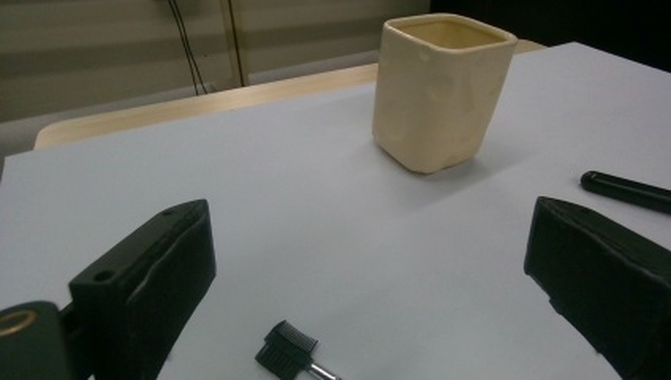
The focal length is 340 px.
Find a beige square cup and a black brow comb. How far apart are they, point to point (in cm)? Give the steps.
Beige square cup: at (445, 53), depth ~ 22.3 cm
Black brow comb: at (285, 353), depth ~ 17.6 cm
Gap in the image plane ~ 19.9 cm
Depth gap = 22.3 - 17.6 = 4.7 cm
Total distance = sqrt(gap in the image plane**2 + depth gap**2) = sqrt(19.9**2 + 4.7**2) = 20.4 cm
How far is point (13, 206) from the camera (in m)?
0.257
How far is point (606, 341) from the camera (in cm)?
6.7
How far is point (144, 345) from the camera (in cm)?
6.2
